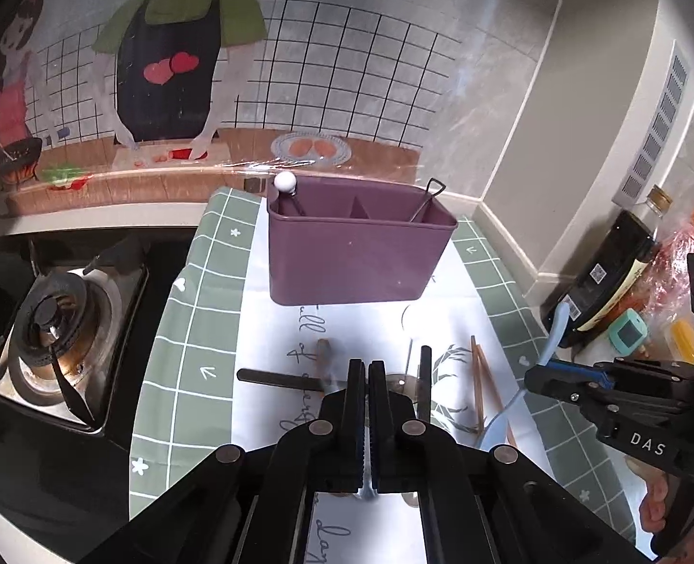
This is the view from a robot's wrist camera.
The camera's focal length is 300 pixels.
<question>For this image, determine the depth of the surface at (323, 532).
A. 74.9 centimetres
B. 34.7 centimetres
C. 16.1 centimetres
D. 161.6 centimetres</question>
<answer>C</answer>
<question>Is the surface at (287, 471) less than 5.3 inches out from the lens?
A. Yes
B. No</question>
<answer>A</answer>
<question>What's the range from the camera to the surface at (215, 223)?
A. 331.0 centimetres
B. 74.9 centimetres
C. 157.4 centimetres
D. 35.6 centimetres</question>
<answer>D</answer>
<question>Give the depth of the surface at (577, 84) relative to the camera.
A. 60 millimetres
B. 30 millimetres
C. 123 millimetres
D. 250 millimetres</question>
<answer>D</answer>
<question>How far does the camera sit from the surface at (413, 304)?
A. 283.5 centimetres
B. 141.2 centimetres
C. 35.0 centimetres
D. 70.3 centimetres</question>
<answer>C</answer>
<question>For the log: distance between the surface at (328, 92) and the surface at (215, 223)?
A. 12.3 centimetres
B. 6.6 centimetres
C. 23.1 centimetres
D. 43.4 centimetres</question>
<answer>C</answer>
